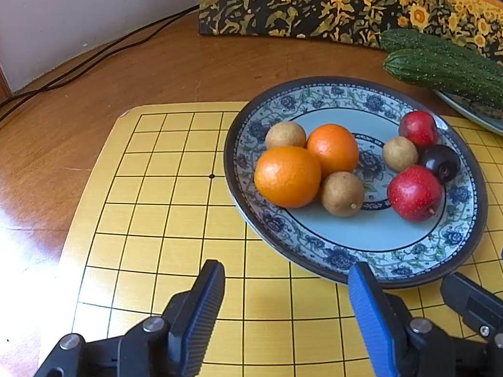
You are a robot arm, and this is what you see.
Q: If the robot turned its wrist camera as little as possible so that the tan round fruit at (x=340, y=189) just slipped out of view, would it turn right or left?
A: left
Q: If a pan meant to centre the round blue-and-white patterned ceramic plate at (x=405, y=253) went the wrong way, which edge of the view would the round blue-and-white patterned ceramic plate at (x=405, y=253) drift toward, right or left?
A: right
